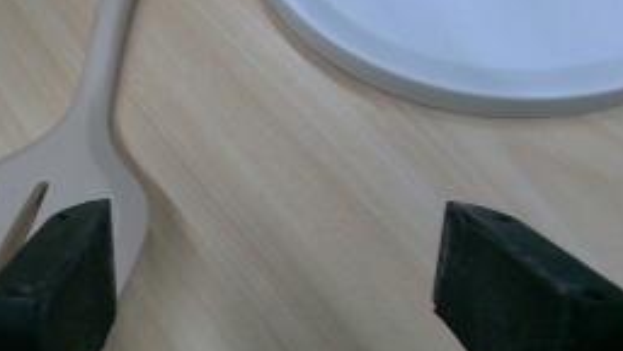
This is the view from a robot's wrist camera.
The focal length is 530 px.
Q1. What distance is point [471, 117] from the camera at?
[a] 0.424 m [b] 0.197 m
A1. b

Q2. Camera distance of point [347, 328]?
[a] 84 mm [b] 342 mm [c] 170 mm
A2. c

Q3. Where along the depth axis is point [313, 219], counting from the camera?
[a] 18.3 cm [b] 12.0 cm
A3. a

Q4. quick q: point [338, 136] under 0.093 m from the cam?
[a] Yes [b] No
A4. b

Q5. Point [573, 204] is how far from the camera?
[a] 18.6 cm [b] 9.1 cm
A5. a

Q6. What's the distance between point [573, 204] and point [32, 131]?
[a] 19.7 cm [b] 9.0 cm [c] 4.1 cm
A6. a

